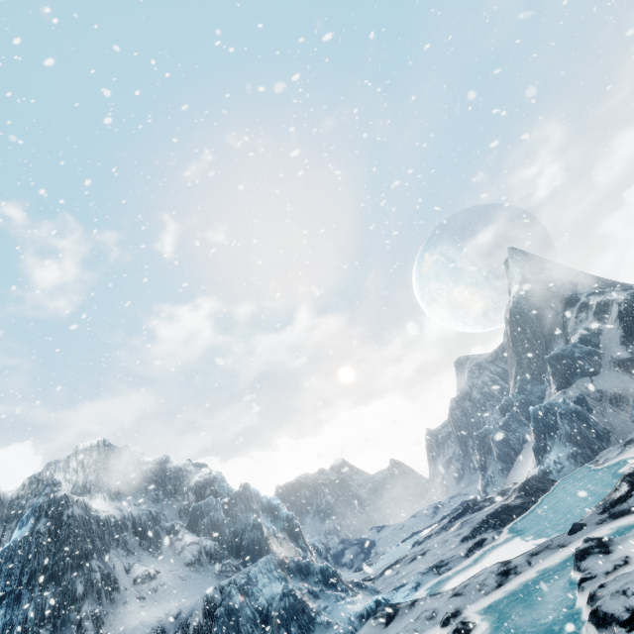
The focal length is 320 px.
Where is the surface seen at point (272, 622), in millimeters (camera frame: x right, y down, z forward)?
(-2408, 16690, 17312)

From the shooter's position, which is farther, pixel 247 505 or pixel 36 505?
pixel 247 505

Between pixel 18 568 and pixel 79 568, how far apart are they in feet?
13.4

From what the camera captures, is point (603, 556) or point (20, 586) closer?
point (603, 556)

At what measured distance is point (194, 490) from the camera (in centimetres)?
4069

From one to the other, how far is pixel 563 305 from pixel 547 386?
12.8m

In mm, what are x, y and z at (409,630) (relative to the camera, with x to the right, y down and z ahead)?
(3552, 12023, 12156)

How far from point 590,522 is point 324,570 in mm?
16428

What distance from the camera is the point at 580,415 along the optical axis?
102ft

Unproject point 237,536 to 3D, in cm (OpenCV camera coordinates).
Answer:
(-873, 2401, 3469)

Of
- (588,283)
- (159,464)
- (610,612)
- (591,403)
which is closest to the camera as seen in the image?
(610,612)

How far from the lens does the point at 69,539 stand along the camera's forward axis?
1030 inches

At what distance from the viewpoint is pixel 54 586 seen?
23.4 meters

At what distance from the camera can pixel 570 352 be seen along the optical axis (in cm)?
3825

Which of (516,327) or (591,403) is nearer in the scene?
(591,403)

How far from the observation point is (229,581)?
20469mm

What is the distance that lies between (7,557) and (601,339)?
61.4m

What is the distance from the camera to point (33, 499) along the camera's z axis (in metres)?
36.3

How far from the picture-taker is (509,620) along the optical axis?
32.0 ft

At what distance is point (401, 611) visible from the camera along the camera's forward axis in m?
13.9

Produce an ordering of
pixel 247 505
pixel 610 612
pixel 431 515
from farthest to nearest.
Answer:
pixel 431 515 → pixel 247 505 → pixel 610 612

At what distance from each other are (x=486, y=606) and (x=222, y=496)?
3553cm

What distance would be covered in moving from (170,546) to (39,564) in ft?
36.1
